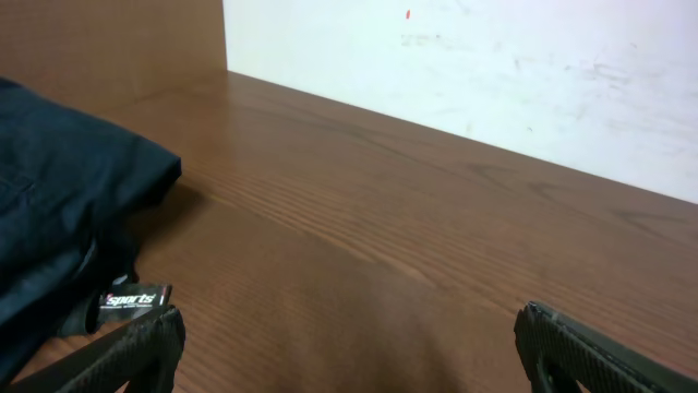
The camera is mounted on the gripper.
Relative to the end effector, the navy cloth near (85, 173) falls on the left.
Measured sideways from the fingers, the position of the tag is 17.2 cm left.
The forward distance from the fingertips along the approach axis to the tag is 13.8 cm.
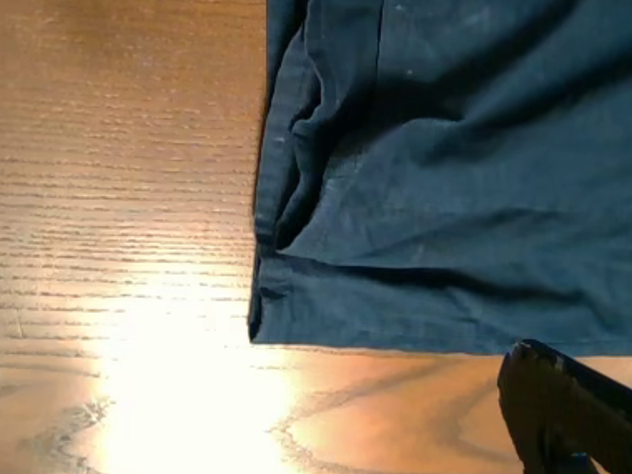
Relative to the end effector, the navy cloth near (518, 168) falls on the right.
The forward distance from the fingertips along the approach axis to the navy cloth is 16.9 cm.
